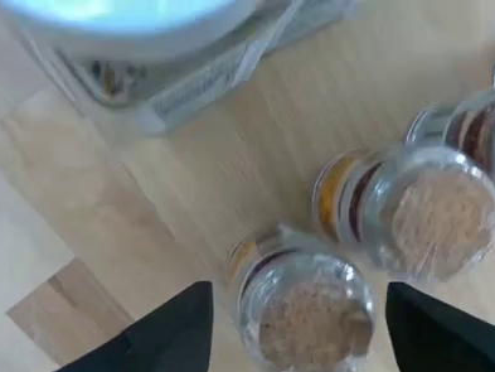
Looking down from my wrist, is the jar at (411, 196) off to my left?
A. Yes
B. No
B
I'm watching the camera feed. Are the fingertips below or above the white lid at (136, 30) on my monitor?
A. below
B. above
A
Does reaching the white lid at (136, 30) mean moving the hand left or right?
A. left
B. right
A
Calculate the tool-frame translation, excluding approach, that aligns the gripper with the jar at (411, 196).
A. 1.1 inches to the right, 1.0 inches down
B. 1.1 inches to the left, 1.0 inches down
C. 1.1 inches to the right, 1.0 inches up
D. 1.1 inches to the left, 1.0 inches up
C
